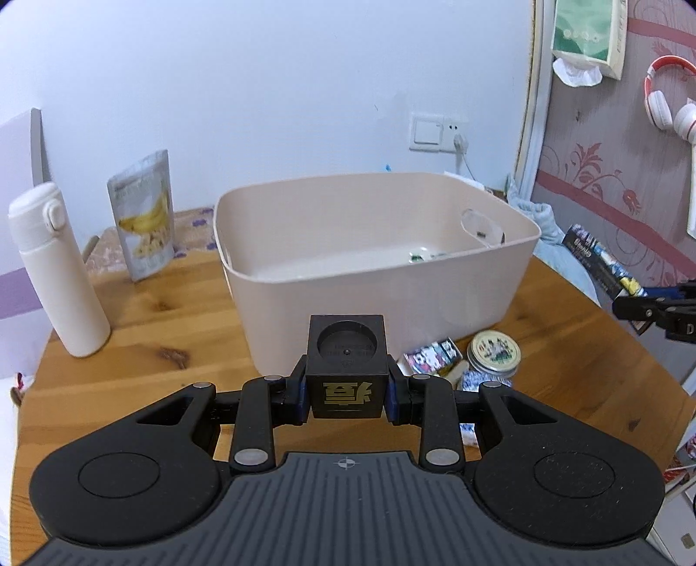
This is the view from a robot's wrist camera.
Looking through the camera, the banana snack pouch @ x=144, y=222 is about 36.1 cm away.
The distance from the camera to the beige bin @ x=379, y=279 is 20.7 cm.
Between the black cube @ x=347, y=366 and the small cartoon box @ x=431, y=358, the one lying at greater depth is the small cartoon box.
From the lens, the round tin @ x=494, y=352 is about 27.8 cm away.
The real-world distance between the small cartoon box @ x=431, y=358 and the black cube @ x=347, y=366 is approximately 17.1 cm.
